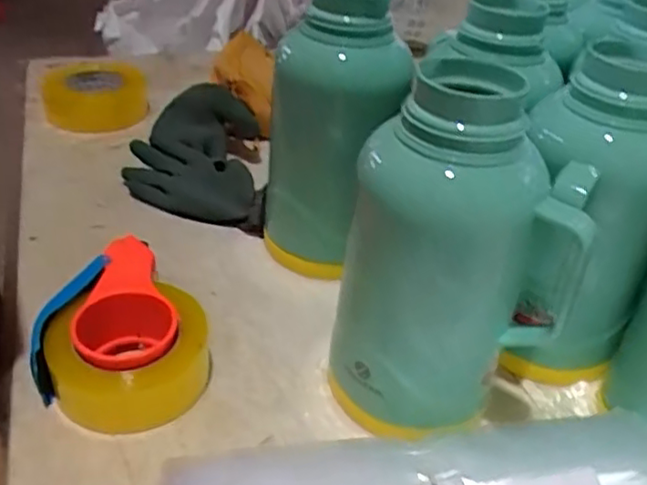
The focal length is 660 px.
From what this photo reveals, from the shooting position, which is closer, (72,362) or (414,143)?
(414,143)

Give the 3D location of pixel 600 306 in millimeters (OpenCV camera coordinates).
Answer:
(223, 52, 527)

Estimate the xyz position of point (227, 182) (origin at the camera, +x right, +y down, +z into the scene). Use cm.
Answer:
(-11.3, -7.0, 76.8)

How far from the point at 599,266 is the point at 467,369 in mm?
141

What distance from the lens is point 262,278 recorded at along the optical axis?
0.638 meters

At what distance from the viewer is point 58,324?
49.1 centimetres

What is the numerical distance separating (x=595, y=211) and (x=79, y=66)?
0.818m

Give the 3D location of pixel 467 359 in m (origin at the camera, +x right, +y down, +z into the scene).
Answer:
(0.104, 0.084, 0.470)

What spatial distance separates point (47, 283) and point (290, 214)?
0.263m

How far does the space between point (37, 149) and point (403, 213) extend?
0.696 m

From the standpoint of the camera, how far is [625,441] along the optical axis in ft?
1.431

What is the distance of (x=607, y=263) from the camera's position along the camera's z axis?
514 mm

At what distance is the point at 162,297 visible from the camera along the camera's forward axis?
1.762ft

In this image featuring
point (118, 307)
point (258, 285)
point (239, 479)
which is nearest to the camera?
point (239, 479)

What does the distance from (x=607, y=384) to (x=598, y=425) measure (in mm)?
101

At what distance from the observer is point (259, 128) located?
2.715 ft

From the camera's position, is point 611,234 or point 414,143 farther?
point 611,234

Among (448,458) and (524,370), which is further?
(524,370)

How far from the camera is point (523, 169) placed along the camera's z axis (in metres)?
0.414

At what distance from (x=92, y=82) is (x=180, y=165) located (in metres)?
0.306

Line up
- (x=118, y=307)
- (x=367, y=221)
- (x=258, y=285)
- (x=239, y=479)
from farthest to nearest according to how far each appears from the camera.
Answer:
(x=258, y=285) > (x=118, y=307) > (x=367, y=221) > (x=239, y=479)

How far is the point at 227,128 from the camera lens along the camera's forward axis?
0.877m

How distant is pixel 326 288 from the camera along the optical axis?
63.2cm
